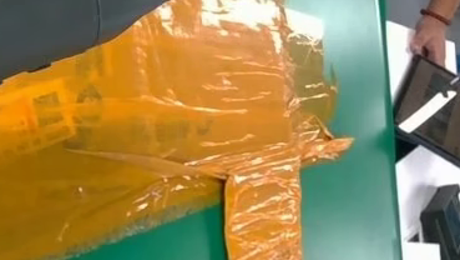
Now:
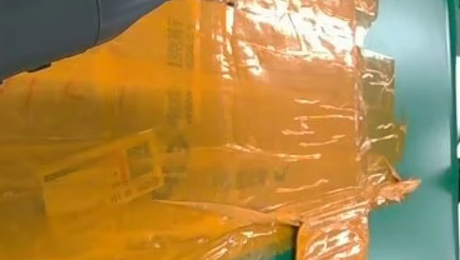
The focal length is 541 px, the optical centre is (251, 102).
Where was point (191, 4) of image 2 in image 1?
out of view
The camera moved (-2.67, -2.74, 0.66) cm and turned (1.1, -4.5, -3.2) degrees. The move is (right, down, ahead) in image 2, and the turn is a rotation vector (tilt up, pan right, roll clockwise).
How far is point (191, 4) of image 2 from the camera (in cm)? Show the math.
Match in image 1: out of view, so can't triangulate
Estimated depth ≈ 33.0 cm
